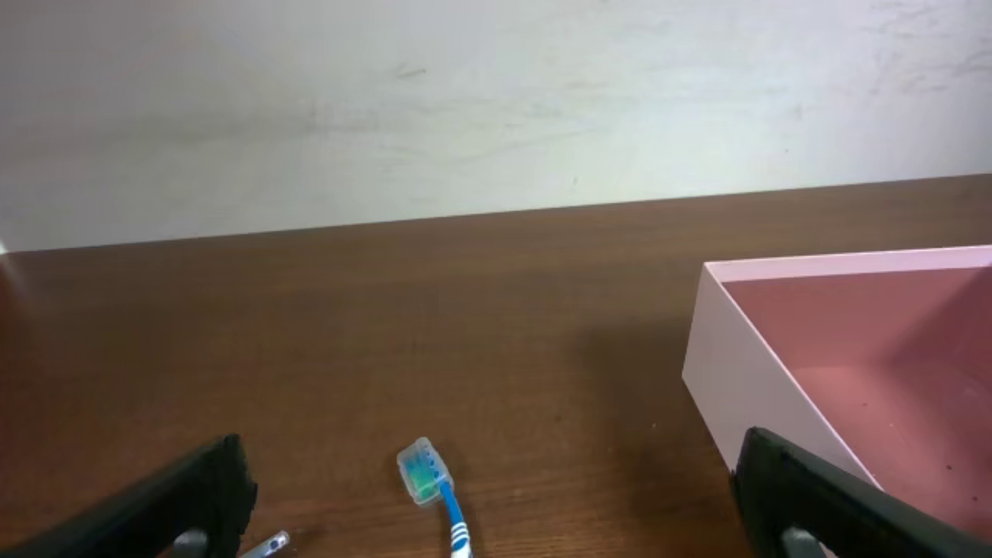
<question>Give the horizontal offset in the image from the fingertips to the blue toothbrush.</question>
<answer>Approximately 1.5 inches left.</answer>
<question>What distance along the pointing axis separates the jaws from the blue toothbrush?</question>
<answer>About 5.0 inches, forward only.</answer>
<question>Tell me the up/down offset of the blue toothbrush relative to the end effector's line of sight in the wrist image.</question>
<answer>Go 5.8 inches down.</answer>
